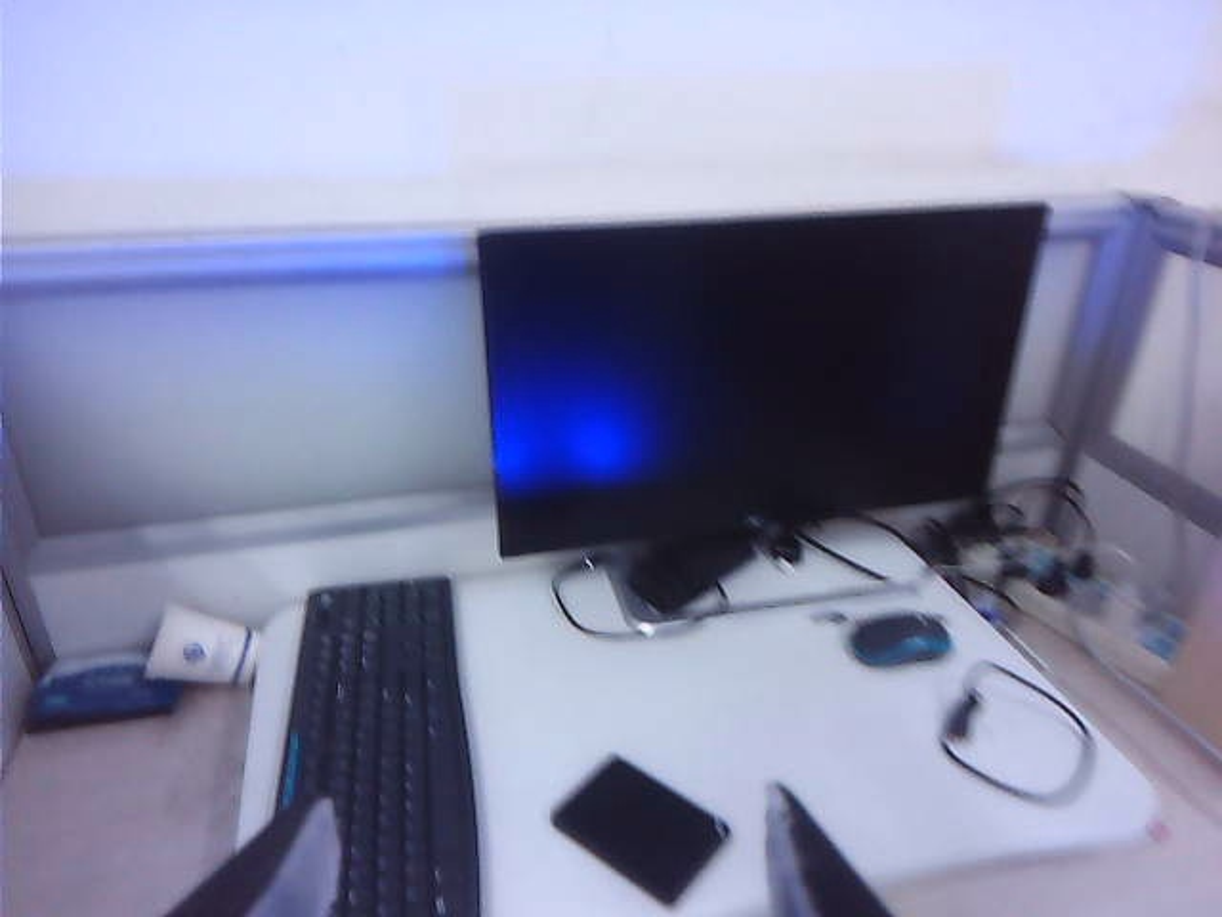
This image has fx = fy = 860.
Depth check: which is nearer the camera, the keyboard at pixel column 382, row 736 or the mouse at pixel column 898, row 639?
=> The keyboard.
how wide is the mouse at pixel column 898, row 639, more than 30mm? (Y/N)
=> Y.
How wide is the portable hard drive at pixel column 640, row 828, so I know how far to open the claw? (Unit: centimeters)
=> 7.9cm.
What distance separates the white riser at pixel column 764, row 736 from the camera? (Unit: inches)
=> 30.1in.
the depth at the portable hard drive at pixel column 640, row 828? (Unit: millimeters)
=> 665mm.
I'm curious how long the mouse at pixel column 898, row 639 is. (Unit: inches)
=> 3.8in.
